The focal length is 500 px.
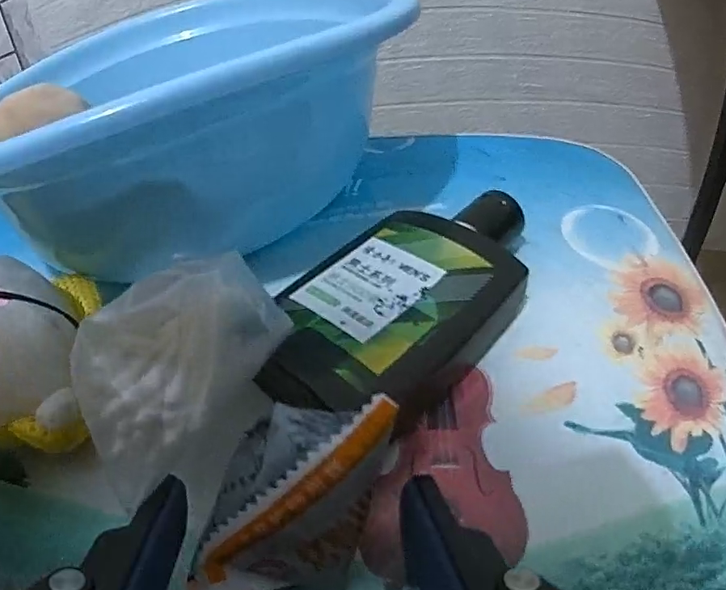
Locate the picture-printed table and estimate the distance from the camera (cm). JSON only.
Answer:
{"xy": [664, 538], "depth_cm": 10.7}

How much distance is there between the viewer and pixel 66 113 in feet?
0.462

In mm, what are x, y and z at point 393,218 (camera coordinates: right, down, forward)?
(12, -28, 184)

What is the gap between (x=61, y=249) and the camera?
0.171 meters

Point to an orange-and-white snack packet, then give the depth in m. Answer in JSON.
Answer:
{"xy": [300, 498], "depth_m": 0.094}

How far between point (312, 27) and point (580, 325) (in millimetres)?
225

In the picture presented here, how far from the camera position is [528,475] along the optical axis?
12.8 centimetres

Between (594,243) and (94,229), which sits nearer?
(94,229)

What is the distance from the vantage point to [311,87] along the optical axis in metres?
0.160

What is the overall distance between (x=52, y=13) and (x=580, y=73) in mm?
800

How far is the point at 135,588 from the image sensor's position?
0.215 feet

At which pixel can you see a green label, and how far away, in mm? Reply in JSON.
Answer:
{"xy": [405, 312], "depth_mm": 148}

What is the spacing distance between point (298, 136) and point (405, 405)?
0.103 m

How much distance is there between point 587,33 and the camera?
0.611 metres

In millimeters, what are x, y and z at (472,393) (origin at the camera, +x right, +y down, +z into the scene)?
(35, 30, 151)

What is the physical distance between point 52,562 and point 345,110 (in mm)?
192

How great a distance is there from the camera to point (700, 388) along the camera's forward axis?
0.142m

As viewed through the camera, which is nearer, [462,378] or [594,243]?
[462,378]

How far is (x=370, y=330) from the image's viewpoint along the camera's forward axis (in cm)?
14.2

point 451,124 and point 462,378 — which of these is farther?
point 451,124
